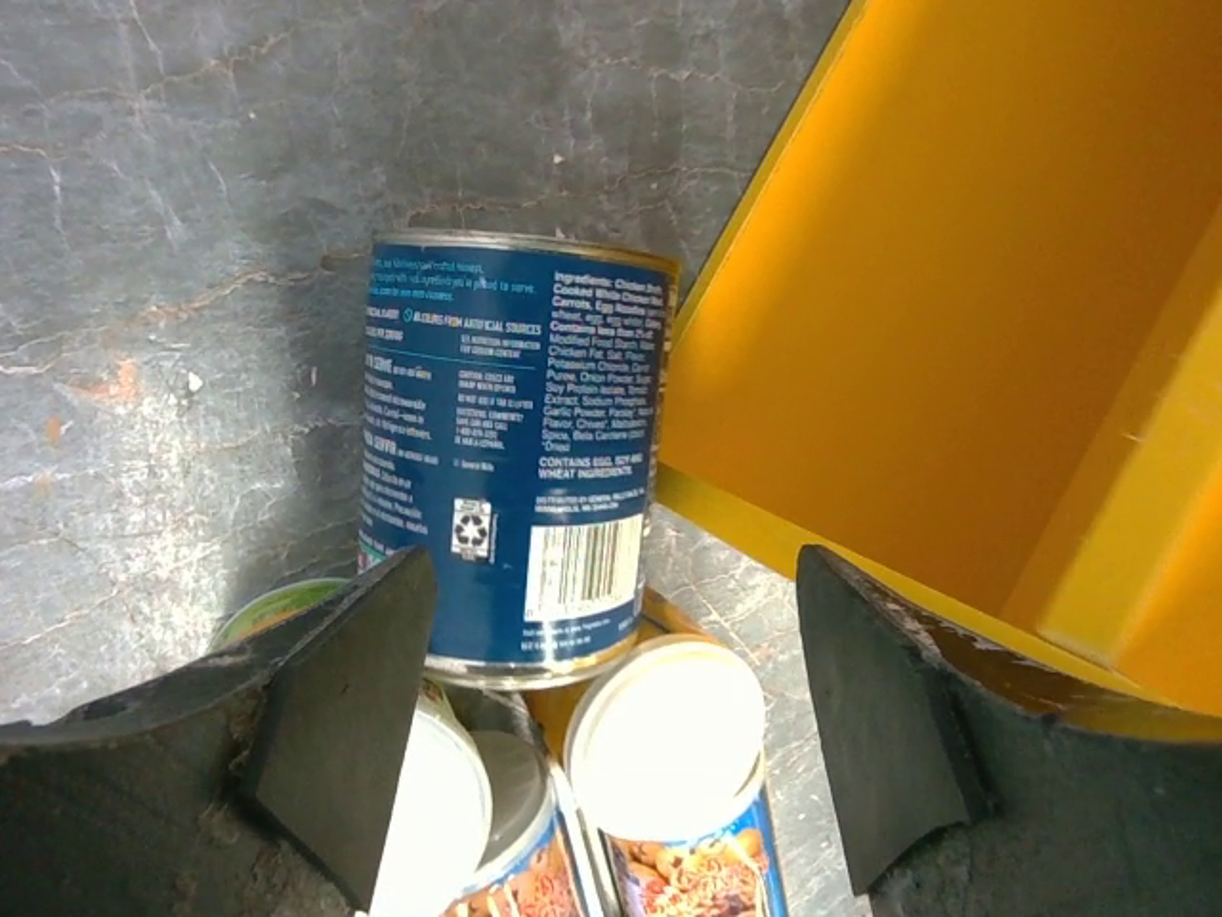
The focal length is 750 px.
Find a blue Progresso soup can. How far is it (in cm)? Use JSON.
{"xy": [516, 348], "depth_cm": 17.5}
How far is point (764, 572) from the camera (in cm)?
32.0
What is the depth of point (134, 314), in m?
0.209
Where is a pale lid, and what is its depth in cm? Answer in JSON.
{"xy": [663, 744], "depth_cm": 22.2}
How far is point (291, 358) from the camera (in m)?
0.228
